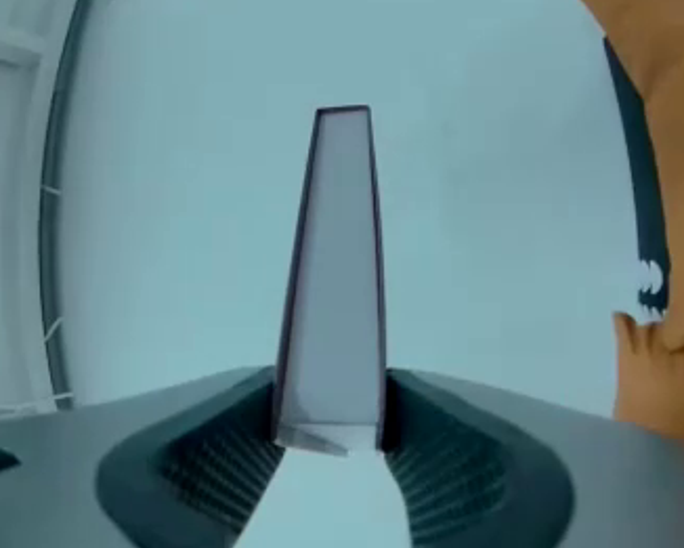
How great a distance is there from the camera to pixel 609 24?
255mm

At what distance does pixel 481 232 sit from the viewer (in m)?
0.476

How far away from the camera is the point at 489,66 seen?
0.425 meters

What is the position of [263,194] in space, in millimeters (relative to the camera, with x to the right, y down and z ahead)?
(-165, -164, 635)

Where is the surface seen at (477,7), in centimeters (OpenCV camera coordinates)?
(24.5, -45.5, 41.0)

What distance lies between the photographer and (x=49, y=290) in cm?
116.5

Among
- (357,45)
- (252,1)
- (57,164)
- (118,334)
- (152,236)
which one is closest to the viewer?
(357,45)

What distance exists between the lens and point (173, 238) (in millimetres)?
768

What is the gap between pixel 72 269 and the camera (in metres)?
1.071

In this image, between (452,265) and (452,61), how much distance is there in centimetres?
34.8

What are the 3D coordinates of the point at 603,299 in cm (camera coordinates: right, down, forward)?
(39.4, 5.4, 41.1)

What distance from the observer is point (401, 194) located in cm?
52.0

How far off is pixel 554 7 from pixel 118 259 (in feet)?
4.188

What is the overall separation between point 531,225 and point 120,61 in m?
1.366

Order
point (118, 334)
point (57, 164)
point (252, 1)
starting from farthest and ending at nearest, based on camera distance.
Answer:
point (57, 164)
point (118, 334)
point (252, 1)

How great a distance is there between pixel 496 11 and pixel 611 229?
0.411 metres

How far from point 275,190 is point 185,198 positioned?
0.937 ft

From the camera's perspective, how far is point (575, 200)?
0.409 m

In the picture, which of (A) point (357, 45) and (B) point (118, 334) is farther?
(B) point (118, 334)

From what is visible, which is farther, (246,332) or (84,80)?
(84,80)

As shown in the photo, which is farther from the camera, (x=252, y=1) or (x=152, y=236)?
(x=152, y=236)

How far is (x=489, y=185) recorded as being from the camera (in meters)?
0.460

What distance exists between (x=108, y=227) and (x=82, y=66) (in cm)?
87.7
